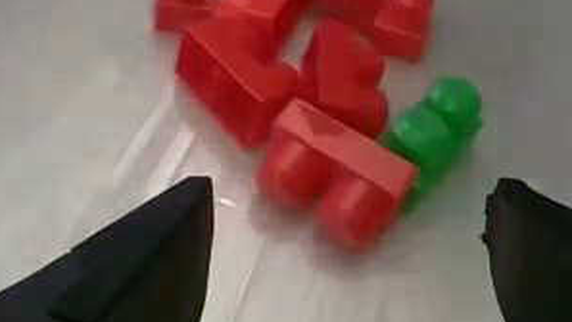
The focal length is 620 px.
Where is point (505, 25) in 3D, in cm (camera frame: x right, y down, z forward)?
(14.5, -9.0, 40.7)

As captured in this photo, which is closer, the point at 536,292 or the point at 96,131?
the point at 536,292

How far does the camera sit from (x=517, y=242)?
0.303ft

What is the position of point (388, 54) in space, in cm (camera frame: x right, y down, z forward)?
(6.0, -6.3, 36.5)

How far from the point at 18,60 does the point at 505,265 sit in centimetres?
28.5

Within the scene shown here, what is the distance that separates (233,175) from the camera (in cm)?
29.0

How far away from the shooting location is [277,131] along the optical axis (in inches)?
10.78

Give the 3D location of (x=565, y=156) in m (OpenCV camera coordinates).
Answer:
(0.149, -0.003, 0.337)

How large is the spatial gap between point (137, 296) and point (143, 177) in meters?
0.216

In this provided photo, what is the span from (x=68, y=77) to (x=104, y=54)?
25 millimetres

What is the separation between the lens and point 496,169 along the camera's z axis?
0.322 meters

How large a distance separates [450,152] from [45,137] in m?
0.190

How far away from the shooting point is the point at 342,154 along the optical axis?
264mm

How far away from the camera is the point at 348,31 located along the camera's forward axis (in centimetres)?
31.2

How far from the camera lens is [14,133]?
28.5 cm

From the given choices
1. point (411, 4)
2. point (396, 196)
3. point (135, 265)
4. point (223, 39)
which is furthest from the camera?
point (411, 4)

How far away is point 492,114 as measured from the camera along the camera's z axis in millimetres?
348

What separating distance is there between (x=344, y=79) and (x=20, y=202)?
153 mm

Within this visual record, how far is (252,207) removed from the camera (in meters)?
0.282

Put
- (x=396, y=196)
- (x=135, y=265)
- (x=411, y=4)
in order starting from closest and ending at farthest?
(x=135, y=265), (x=396, y=196), (x=411, y=4)

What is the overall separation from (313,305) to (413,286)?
45mm

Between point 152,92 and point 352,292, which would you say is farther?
point 152,92
